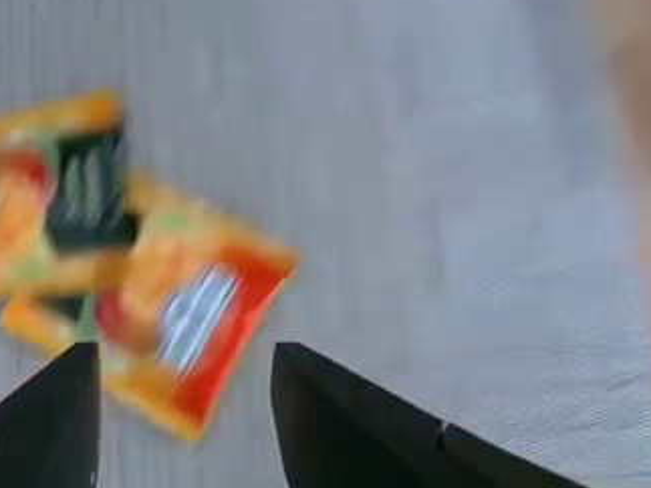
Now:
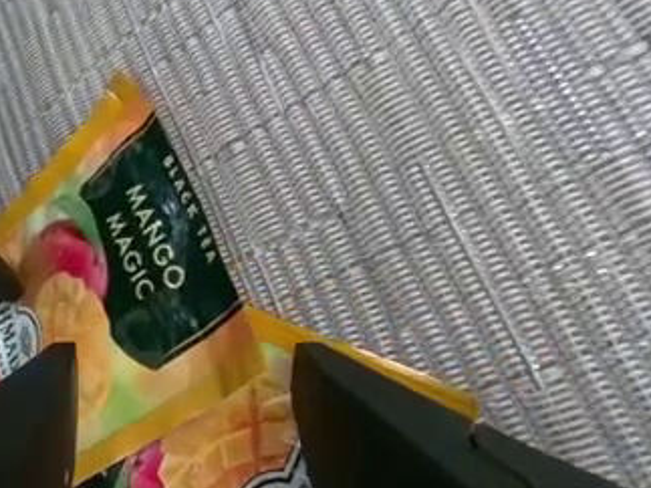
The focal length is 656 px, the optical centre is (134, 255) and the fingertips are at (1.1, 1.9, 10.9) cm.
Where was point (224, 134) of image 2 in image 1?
[159, 129]
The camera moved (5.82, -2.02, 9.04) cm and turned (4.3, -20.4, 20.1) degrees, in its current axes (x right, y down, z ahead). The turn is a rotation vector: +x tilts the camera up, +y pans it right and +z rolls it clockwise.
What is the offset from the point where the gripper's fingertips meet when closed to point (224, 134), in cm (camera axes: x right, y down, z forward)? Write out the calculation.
Match in image 1: (159, 129)
Lens distortion: small
With the camera's turn undone = (159, 129) rotated by (-4.3, 20.4, -20.1) degrees = (359, 129)
Shift in x = 359 - 224 = 135 px
Pixels from centre = 359 - 134 = 225 px
Depth = (focal length · move right - pixels from centre · move ahead) / shift = (656 · 5.82 - 225 · 9.04) / 135 = (3817.92 - 2034) / 135 = 1783.92 / 135 = 13.2 cm
Right of the camera = (x - centre x) · depth / focal length = (224 - 134) · 13.2 / 656 = 1.8 cm
Down from the camera = (y - centre y) · depth / focal length = (134 - 255) · 13.2 / 656 = -2.4 cm
From the fingertips = (right, down, depth) - fingertips = (1.8, -2.4, 13.2) - (1.1, 1.9, 10.9) = (0.7, -4.3, 2.3) cm
Would the fingertips close on that exact spot? no
